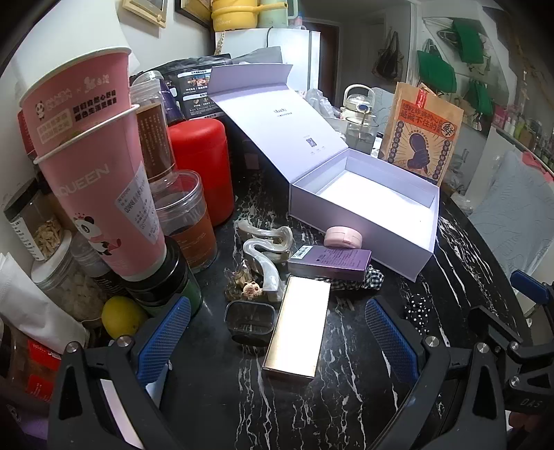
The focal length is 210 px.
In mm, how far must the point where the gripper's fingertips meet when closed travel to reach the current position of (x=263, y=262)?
101

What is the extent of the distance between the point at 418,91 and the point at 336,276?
0.39 m

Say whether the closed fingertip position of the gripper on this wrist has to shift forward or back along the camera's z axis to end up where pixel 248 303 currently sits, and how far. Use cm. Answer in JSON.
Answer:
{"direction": "forward", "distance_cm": 5.9}

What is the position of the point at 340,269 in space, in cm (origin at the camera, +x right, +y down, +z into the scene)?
(6.7, 3.7, 21.2)

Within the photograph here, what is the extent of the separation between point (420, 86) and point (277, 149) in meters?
0.35

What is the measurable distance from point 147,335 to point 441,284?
0.35 meters

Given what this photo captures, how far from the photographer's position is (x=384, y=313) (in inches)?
3.45

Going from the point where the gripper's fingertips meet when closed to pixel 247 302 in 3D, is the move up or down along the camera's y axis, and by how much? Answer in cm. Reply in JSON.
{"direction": "down", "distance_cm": 2.9}

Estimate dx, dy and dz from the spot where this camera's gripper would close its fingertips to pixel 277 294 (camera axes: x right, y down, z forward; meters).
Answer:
(0.001, 0.030, 0.090)

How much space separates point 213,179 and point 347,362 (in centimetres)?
27.5

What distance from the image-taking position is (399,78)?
4.669 feet

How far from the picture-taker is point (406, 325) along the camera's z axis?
74 mm

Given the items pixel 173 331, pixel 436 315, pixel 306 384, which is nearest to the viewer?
pixel 173 331

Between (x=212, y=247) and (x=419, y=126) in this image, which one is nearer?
(x=212, y=247)

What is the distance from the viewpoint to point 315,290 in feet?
0.67

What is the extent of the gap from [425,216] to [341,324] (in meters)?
0.30

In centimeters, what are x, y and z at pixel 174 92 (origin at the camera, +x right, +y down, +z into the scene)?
(-18.5, -25.7, 29.2)

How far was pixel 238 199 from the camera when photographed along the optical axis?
37.9 centimetres

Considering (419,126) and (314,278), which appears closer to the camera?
(314,278)

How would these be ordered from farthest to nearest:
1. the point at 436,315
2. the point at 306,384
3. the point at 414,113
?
the point at 414,113 → the point at 436,315 → the point at 306,384

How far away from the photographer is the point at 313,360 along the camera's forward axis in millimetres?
154

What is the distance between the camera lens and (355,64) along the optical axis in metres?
2.22

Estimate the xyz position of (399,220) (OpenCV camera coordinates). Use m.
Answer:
(0.221, -0.025, 0.337)

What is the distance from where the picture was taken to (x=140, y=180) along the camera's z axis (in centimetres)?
12.1

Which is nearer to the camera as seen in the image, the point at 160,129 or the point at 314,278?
the point at 160,129

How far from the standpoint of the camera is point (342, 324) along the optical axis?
0.702 feet

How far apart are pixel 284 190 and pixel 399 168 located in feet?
0.82
